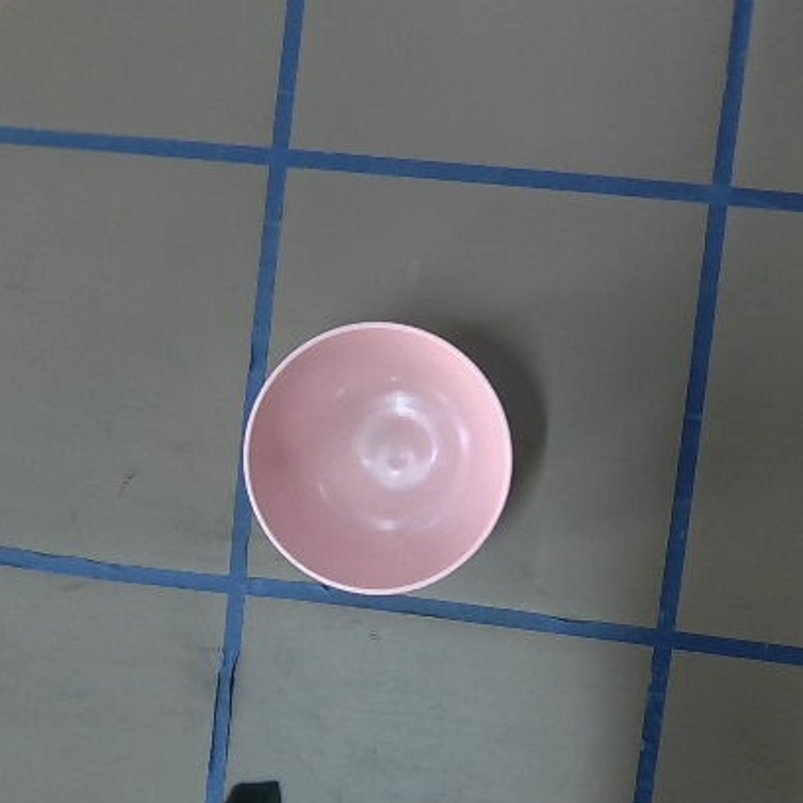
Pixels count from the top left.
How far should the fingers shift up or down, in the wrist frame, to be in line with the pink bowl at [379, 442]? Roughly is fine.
Looks like 4 cm up.
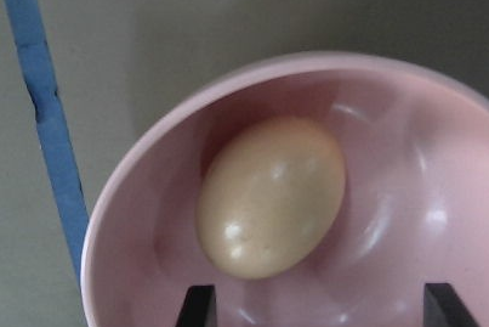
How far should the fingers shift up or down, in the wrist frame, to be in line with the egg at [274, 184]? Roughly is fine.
Looks like 3 cm up.
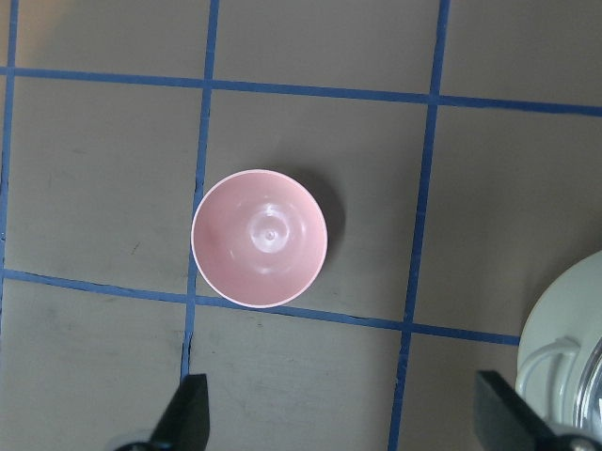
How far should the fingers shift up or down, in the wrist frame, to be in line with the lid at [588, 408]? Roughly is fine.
Looks like 9 cm down.
